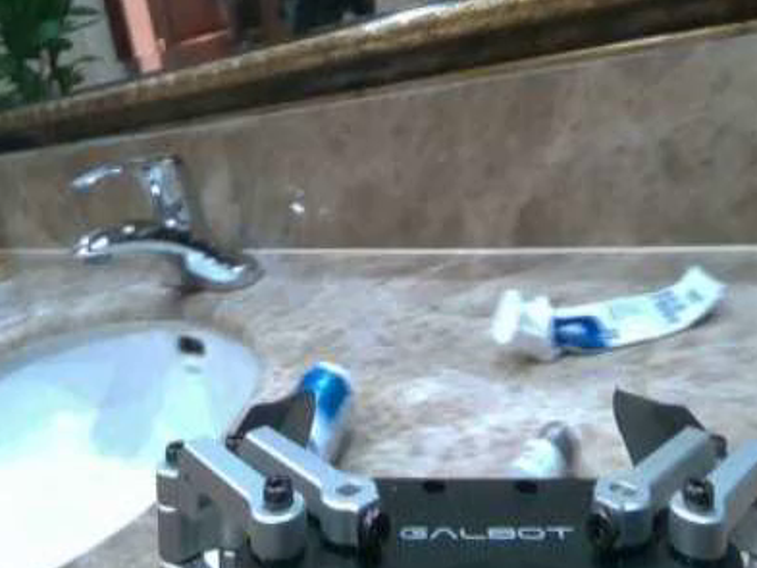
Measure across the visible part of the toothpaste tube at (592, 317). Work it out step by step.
Actual span ~ 15.1 cm
Endpoints: (491, 331), (717, 302)
Apparent span = sqrt((717 - 491)**2 + (331 - 302)**2) = 228 px
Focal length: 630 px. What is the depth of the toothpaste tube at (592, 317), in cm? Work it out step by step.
Depth = focal length * actual span / apparent span = 630 * 15.1 / 228 = 41.7 cm
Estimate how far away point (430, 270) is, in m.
0.588
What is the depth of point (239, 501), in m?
0.135
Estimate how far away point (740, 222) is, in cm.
48.0
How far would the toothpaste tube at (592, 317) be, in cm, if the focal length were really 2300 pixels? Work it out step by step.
Depth = focal length * actual span / apparent span = 2300 * 15.1 / 228 = 152.3 cm
